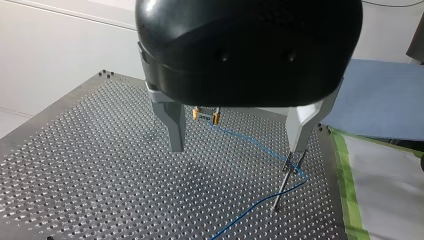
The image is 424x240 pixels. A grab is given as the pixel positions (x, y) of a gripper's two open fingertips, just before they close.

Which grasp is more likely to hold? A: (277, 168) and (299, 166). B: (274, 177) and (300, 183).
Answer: A

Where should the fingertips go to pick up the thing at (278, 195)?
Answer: [[277, 159], [301, 176]]

